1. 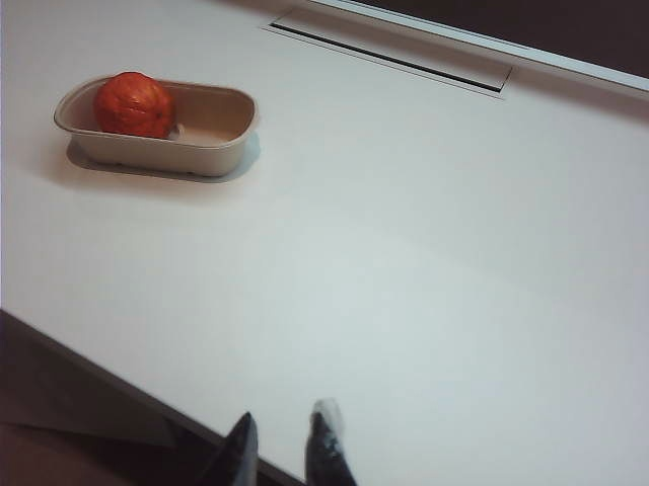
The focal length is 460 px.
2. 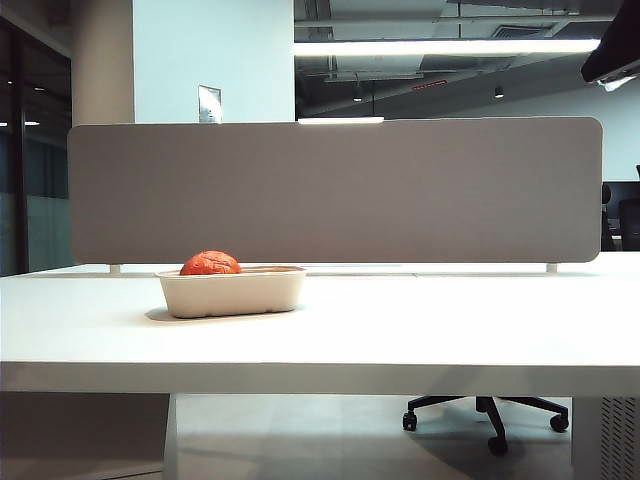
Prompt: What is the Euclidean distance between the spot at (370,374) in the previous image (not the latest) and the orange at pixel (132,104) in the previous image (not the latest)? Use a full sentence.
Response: Measured point to point, the spot at (370,374) in the previous image (not the latest) and the orange at pixel (132,104) in the previous image (not the latest) are 32.5 centimeters apart.

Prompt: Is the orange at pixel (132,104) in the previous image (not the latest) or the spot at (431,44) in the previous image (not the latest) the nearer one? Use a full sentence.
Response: Of the orange at pixel (132,104) in the previous image (not the latest) and the spot at (431,44) in the previous image (not the latest), the one in front from the camera's view is the orange at pixel (132,104) in the previous image (not the latest).

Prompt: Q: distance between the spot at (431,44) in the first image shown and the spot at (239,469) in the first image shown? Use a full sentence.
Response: The distance of the spot at (431,44) in the first image shown from the spot at (239,469) in the first image shown is about 77.0 centimeters.

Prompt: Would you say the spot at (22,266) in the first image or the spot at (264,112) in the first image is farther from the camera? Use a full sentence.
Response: Given the spot at (22,266) in the first image and the spot at (264,112) in the first image, the farther one from the lens is the spot at (264,112) in the first image.

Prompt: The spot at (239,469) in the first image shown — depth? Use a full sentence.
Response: In camera coordinates, the spot at (239,469) in the first image shown has a depth of 7.8 centimeters.

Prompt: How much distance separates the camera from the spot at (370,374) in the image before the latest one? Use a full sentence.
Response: The spot at (370,374) in the image before the latest one appears at a camera distance of 33.0 centimeters.

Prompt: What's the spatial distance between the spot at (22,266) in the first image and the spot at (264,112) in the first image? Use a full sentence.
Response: Measured in 3D, the distance from the spot at (22,266) in the first image to the spot at (264,112) in the first image is 30.8 centimeters.

